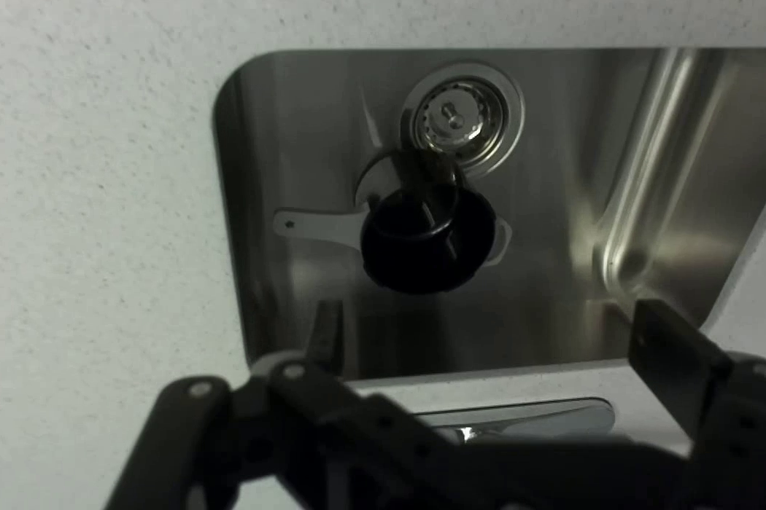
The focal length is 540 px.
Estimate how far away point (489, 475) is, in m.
0.078
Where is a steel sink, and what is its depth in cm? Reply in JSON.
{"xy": [637, 167], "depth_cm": 50.6}
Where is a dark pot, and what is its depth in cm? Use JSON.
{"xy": [422, 258], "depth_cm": 50.6}
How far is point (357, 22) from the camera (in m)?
0.274
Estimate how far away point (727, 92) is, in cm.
42.4
